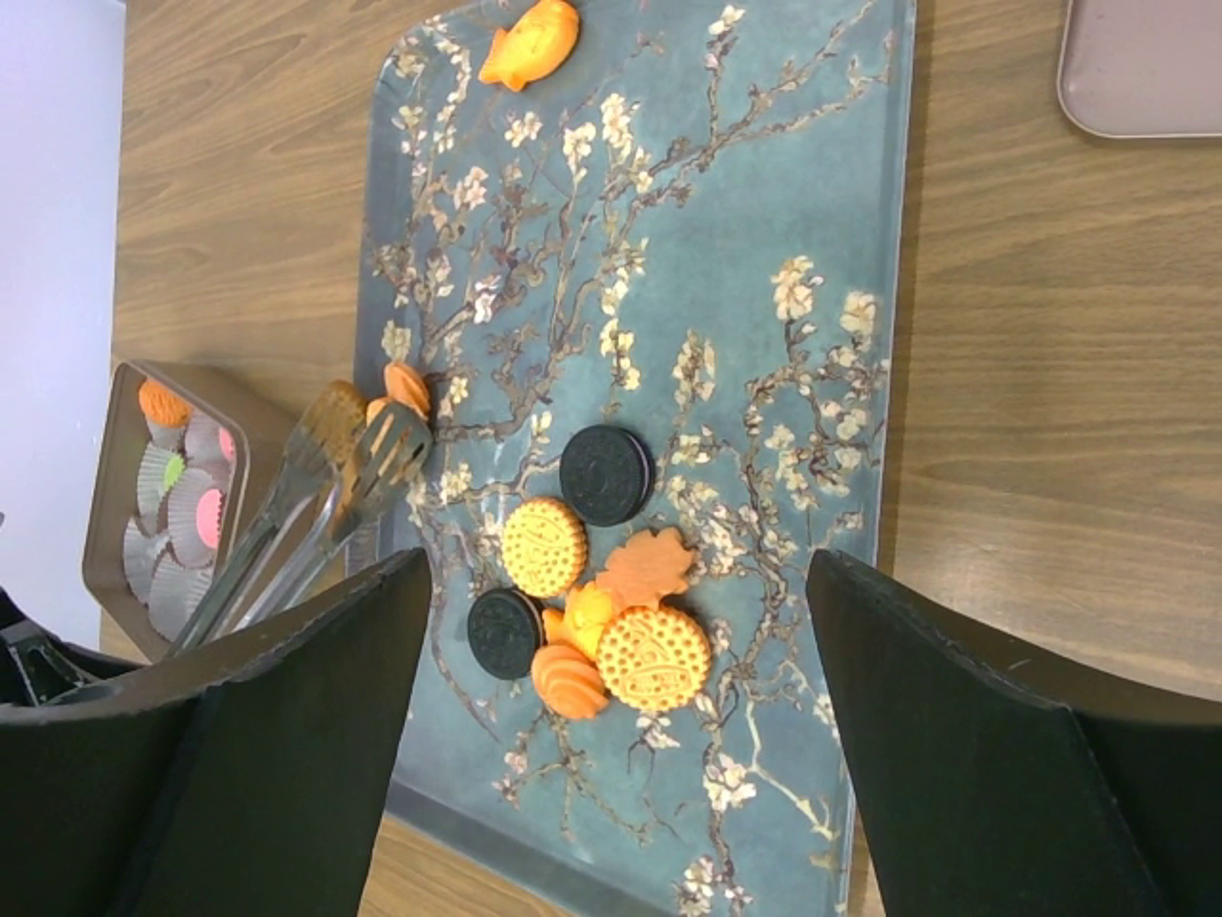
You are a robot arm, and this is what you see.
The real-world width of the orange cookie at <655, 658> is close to 0.047 m.
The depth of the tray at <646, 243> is 0.340 m.
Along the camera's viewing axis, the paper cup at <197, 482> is 0.527 m out.
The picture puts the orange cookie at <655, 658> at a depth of 0.312 m.
